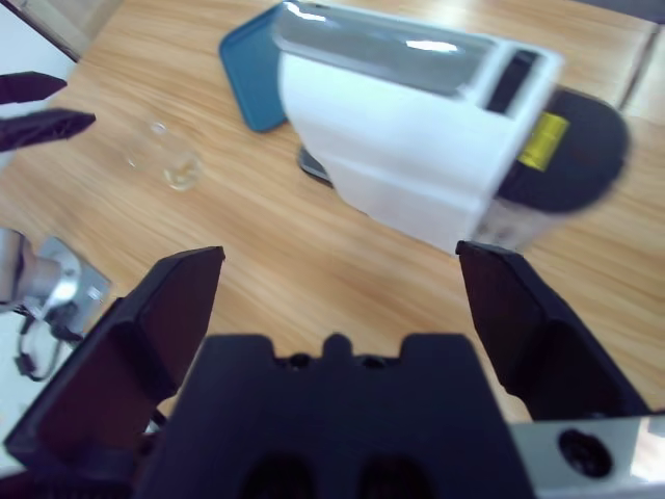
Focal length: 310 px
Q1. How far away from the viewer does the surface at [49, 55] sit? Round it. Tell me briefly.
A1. Estimated at 65 centimetres.

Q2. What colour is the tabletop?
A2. The tabletop is a light wood brown.

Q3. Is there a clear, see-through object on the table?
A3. Yes, there is.

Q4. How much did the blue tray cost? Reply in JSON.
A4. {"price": null, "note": "The photo can't show what the blue tray cost."}

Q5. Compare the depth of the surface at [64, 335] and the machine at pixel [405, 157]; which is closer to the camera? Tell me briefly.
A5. The machine at pixel [405, 157].

